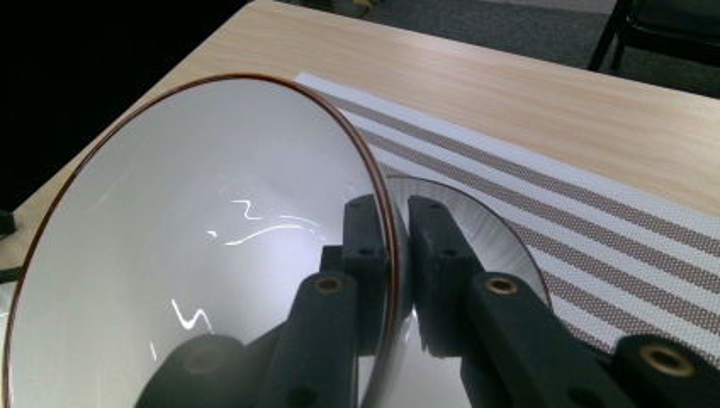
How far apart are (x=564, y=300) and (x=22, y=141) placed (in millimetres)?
1064

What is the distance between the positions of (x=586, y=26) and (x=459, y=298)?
1521mm

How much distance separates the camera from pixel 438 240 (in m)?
0.079

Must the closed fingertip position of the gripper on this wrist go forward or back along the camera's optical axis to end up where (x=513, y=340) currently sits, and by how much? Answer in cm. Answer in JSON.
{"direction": "back", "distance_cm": 5.9}

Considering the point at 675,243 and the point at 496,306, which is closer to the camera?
the point at 496,306

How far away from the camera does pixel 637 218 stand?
23.3cm

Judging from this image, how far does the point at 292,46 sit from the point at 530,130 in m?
0.267

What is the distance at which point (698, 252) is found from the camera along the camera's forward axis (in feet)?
0.708

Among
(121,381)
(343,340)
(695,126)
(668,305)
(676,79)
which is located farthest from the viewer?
(676,79)

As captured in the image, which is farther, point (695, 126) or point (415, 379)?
point (695, 126)

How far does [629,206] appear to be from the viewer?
0.781 ft

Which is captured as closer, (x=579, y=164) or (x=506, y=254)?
(x=506, y=254)

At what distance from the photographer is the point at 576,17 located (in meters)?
1.274

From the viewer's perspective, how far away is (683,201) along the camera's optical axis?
0.233 m

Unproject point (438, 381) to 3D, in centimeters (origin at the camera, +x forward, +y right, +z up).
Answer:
(20.4, 4.4, -9.9)

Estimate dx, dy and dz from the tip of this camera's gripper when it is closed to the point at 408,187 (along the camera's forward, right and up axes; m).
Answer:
(0.136, 0.024, 0.017)

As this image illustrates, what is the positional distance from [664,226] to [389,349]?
0.784 feet

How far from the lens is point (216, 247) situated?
172 mm

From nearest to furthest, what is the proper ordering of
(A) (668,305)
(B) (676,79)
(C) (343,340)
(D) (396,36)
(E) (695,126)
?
1. (C) (343,340)
2. (A) (668,305)
3. (E) (695,126)
4. (D) (396,36)
5. (B) (676,79)

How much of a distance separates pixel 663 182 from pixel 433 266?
251 mm

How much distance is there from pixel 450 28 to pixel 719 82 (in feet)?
2.665

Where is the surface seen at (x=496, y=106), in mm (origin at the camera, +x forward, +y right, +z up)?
(304, 114, 80)

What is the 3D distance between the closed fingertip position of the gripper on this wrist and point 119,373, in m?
0.113

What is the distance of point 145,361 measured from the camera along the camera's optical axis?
0.466 feet

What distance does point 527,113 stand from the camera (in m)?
0.294

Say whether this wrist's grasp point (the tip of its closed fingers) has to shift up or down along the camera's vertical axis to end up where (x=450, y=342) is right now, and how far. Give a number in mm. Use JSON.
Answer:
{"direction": "down", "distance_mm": 22}

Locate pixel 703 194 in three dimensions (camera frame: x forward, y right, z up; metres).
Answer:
(0.232, 0.219, 0.005)
